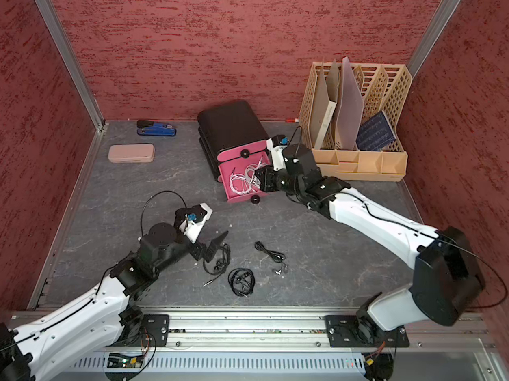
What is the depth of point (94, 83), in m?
1.119
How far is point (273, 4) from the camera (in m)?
0.886
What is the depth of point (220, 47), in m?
1.002
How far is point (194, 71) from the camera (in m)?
1.077
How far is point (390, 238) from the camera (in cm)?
49.5
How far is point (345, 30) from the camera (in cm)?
95.5
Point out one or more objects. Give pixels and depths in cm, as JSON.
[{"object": "blue black stapler", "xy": [144, 128], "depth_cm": 118.1}, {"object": "beige paper folder", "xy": [323, 109], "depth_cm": 90.0}, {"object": "pink pencil case", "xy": [117, 153], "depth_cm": 110.5}, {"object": "aluminium base rail", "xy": [289, 328], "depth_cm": 77.2}, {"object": "translucent grey folder", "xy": [349, 114], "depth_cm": 105.0}, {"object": "beige file organizer", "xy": [349, 114], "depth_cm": 105.2}]
